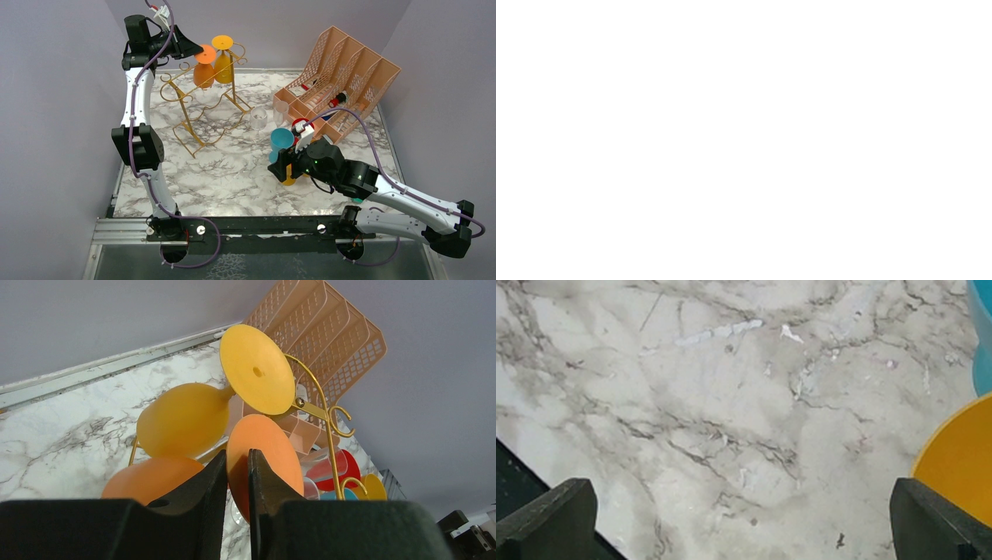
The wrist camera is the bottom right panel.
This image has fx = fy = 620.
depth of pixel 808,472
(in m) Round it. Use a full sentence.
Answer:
In this image, the depth of pixel 808,472 is roughly 0.36m.
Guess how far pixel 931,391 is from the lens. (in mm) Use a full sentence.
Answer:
Seen from the camera, pixel 931,391 lies at a depth of 348mm.
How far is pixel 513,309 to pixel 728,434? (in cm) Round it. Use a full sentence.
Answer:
The vector from pixel 513,309 to pixel 728,434 has a length of 20cm.
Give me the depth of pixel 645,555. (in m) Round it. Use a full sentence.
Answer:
In this image, the depth of pixel 645,555 is roughly 0.39m.
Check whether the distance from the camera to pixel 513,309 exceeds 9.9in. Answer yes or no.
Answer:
Yes
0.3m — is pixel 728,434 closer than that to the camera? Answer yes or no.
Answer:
No
